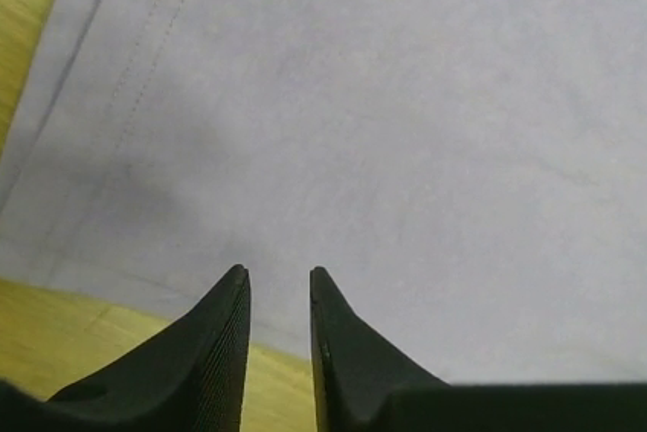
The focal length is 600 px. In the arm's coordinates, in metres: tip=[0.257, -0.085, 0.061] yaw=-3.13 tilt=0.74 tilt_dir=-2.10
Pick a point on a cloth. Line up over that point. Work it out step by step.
Cloth: pixel (461, 70)
Where the gripper would land: (217, 231)
Offset right in the image ≈ 0.093 m
Offset up in the image ≈ 0.049 m
Image right, in the arm's axes = (cos(yaw), sin(yaw)) = (cos(-3.13), sin(-3.13)) = (-1.000, -0.012)
Image up, in the arm's axes = (-sin(yaw), cos(yaw)) = (0.012, -1.000)
Move = offset right × image right + offset up × image up = 0.093 × (-1.000, -0.012) + 0.049 × (0.012, -1.000) = (-0.092, -0.050) m
Target = tip + move = (0.257, -0.085) + (-0.092, -0.050) = (0.165, -0.135) m
Distance to move = √((-0.092)² + (-0.050)²) = 0.105 m
Lined up already (within 0.02 m)? 0.105 ≥ 0.02, so no
